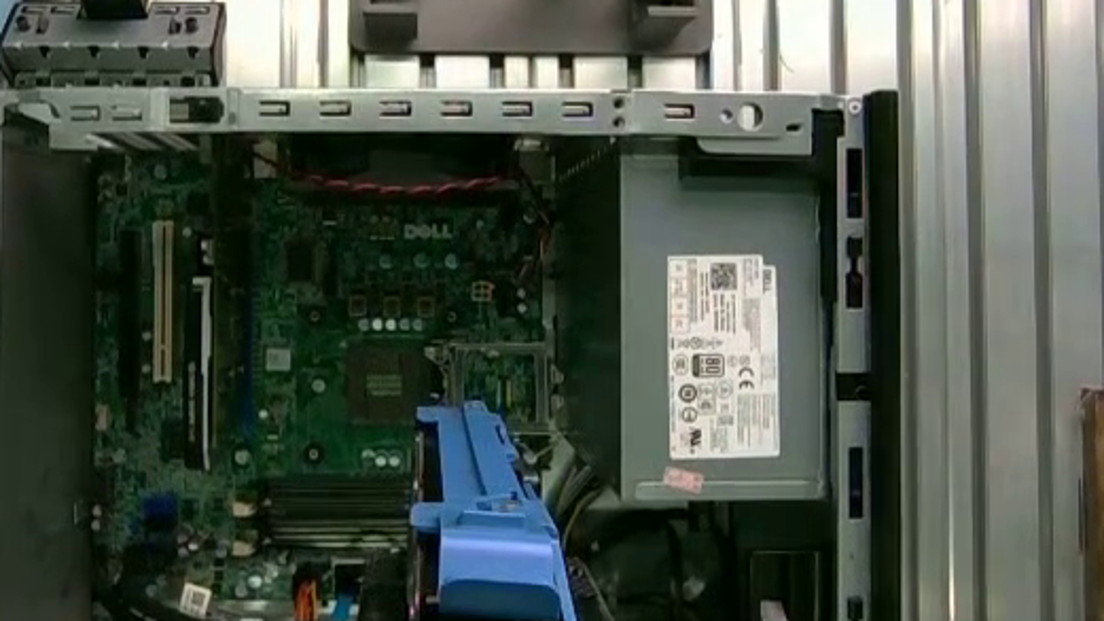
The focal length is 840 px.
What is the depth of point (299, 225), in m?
0.458
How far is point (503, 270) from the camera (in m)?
0.459
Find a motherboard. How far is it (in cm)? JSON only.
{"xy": [282, 308], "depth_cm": 45.6}
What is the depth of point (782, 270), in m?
0.321
